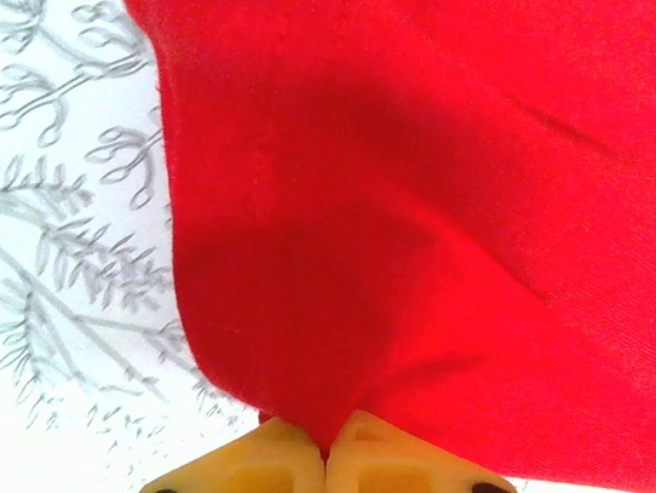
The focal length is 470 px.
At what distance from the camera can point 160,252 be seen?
11.0cm

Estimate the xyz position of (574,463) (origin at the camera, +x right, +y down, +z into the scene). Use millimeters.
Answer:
(67, 59, 127)

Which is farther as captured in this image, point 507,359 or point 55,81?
point 507,359

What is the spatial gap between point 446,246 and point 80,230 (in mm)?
87

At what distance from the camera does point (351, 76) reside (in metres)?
0.11

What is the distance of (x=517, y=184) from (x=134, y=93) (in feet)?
0.30

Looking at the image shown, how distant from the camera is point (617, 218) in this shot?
12.1 centimetres

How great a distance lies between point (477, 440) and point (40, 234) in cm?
11.9

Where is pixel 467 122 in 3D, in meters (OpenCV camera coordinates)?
(0.033, -0.029, 0.114)

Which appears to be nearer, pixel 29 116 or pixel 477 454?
pixel 29 116

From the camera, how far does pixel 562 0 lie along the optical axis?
112 mm

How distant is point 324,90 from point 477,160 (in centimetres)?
4.0

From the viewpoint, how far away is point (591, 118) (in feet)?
0.39

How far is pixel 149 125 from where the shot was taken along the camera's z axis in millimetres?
106

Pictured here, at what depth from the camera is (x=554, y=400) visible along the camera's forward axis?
0.12 meters

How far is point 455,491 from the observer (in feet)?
0.20

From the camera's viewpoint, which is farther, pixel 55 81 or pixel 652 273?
pixel 652 273

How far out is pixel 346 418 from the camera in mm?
85

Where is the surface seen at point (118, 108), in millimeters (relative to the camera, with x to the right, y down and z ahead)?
(-47, -31, 105)

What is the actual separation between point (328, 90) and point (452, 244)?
0.155 ft

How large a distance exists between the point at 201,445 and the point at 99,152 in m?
0.08
